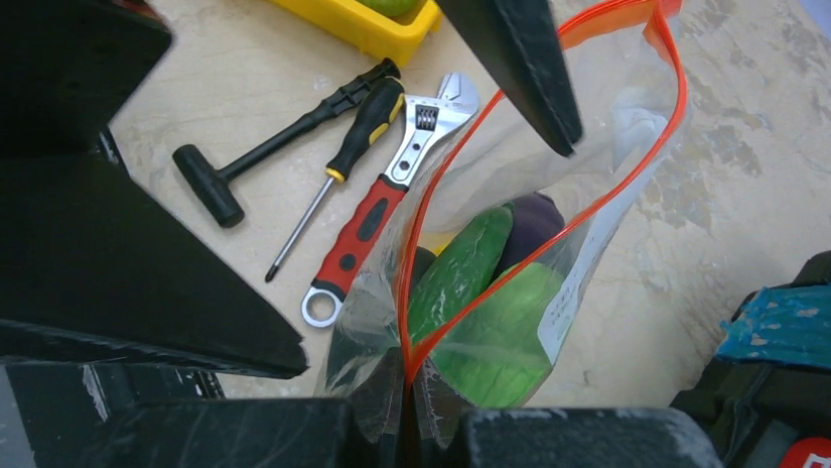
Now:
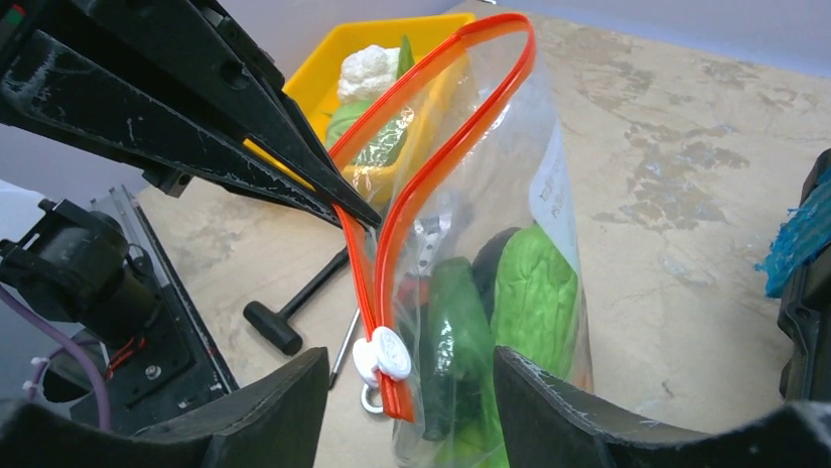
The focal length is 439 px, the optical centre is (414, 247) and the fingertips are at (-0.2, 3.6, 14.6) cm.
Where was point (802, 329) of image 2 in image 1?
[738, 425]
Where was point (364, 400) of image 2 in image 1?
[304, 309]
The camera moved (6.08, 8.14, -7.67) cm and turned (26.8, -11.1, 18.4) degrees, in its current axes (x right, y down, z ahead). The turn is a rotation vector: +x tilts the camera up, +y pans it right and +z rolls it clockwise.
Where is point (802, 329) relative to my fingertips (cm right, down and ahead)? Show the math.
Same point in image 1: (738, 425)
Lens distortion: small
With the camera's turn undone = (738, 425) rotated by (-26.8, 11.1, -18.4) degrees = (1175, 608)
Shift in x = 1175 - 802 = 373 px
Pixels from centre = 1175 - 414 = 761 px
Depth = (focal length × move right - pixels from centre × move ahead) / shift = (439 × 6.08 - 761 × (-7.67)) / 373 = (2669.12 - (-5836.87)) / 373 = 8505.99 / 373 = 22.8 cm
Right of the camera ≈ 20.5 cm
Down from the camera ≈ 4.3 cm
Offset = (right, down, depth) - fingertips = (20.5, 4.3, 22.8) - (-0.2, 3.6, 14.6) = (20.7, 0.7, 8.2) cm
Between the fingers? no
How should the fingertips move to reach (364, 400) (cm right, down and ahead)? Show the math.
Same point in image 1: (304, 309)
Lens distortion: small
With the camera's turn undone = (304, 309) rotated by (-26.8, 11.1, -18.4) degrees = (445, 570)
Shift in y = 570 - 400 = 170 px
Pixels from centre = 570 - 247 = 323 px
Depth = (focal length × move down - pixels from centre × move ahead) / shift = (439 × 8.14 - 323 × (-7.67)) / 170 = (3573.46 - (-2477.41)) / 170 = 6050.87 / 170 = 35.6 cm
Right of the camera = (x - centre x) × depth / focal length = (364 - 414) × 35.6 / 439 = -4.1 cm
Down from the camera = (y - centre y) × depth / focal length = (400 - 247) × 35.6 / 439 = 12.4 cm
Offset = (right, down, depth) - fingertips = (-4.1, 12.4, 35.6) - (-0.2, 3.6, 14.6) = (-3.9, 8.8, 21.0) cm
Between the fingers? no
